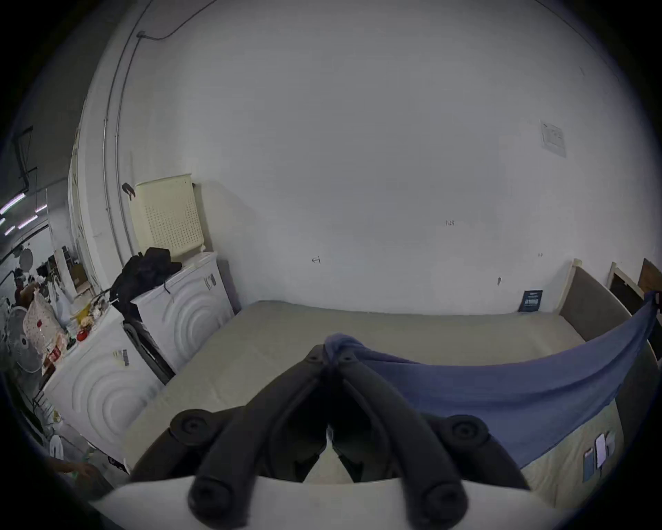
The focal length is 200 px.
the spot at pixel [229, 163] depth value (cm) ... 88.6
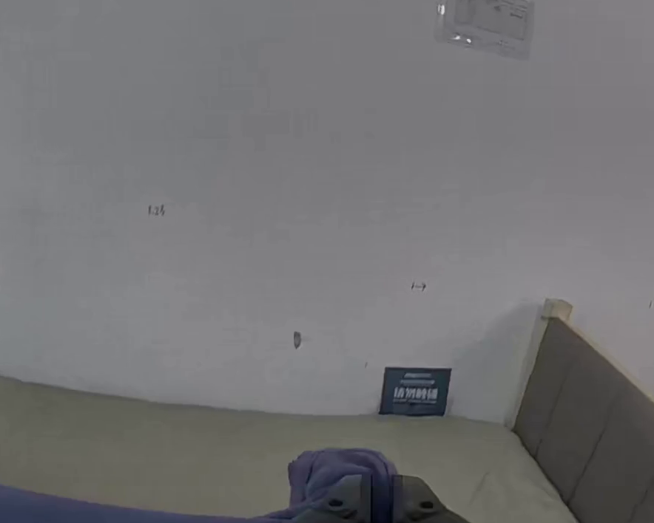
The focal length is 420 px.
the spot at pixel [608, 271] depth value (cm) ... 95.4
